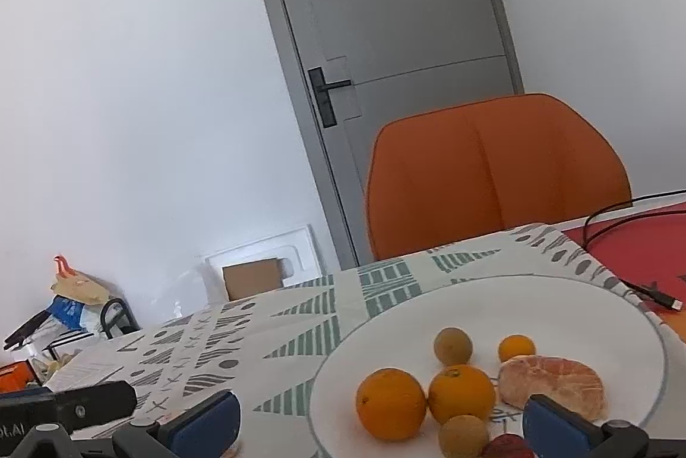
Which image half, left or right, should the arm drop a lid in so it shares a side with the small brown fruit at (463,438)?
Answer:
right
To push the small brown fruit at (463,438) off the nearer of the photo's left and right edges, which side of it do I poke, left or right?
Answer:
left
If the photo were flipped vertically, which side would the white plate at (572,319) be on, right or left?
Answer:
right
